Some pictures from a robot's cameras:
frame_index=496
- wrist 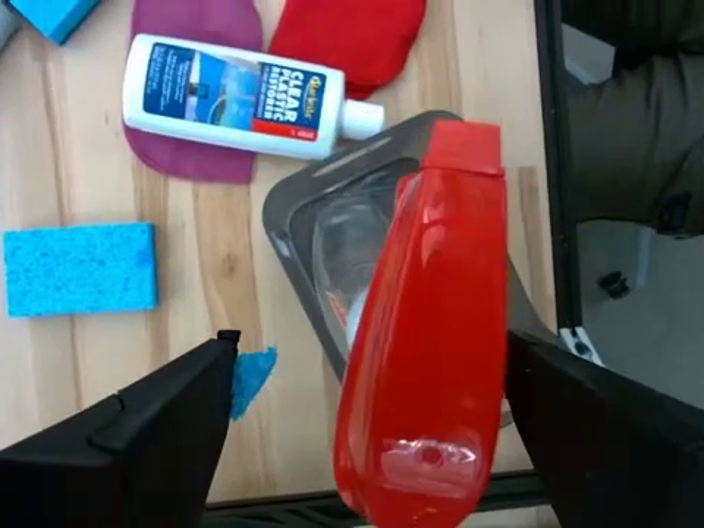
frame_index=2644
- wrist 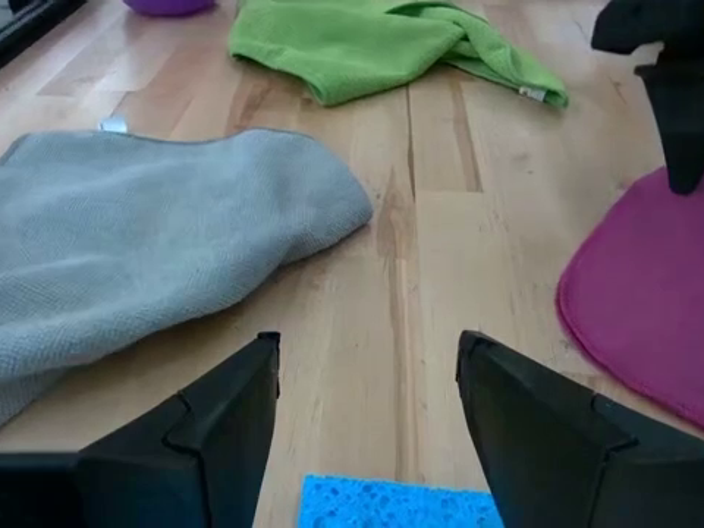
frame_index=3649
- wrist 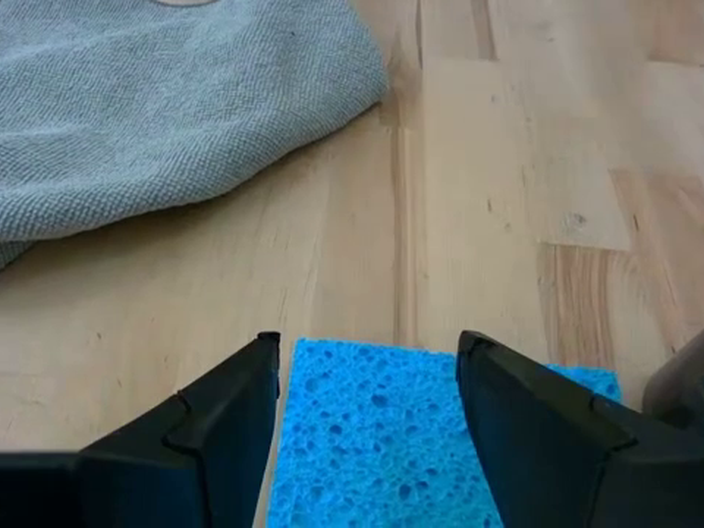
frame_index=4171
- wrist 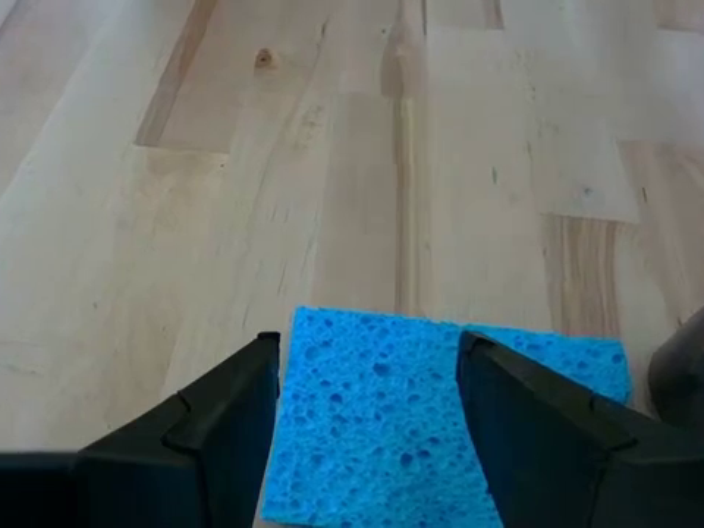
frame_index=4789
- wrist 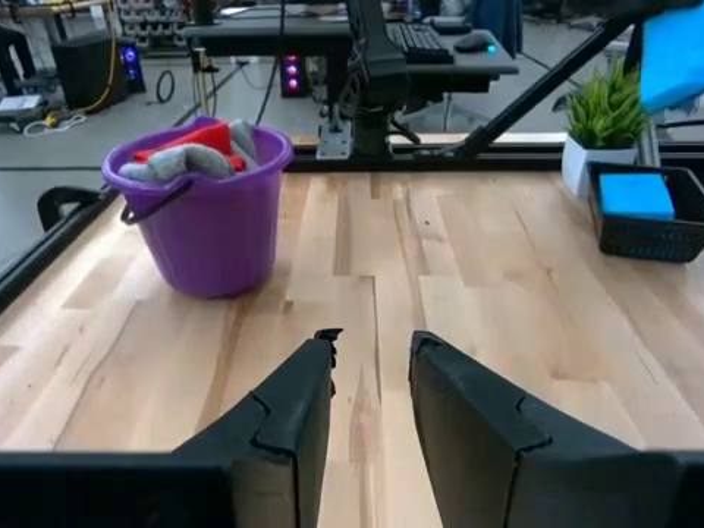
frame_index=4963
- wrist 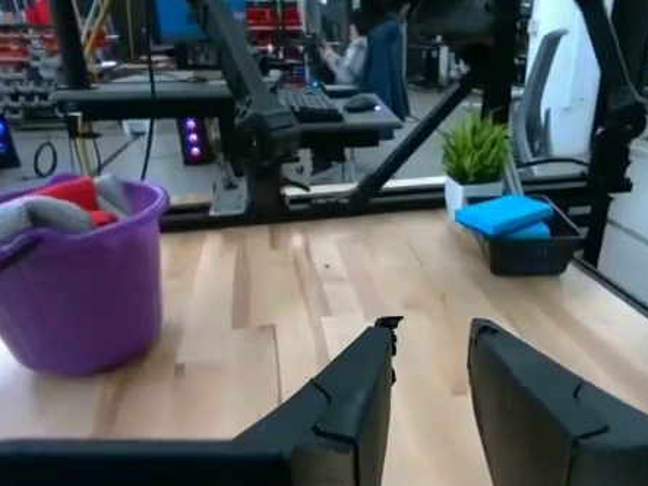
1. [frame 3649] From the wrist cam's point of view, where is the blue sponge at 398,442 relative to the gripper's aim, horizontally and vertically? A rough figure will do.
Just 1 cm right and 4 cm down.
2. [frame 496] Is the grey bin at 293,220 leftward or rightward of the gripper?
Going by the photo, left.
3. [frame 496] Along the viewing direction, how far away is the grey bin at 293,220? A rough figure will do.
36 cm from the camera.
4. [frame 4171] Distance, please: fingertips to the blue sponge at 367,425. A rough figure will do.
Something like 4 cm.
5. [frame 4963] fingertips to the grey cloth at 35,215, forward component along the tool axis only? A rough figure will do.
The grey cloth at 35,215: 20 cm.
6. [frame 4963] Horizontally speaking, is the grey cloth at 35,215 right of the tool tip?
no
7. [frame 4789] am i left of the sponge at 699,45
yes
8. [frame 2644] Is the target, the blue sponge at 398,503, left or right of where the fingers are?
Going by the photo, right.
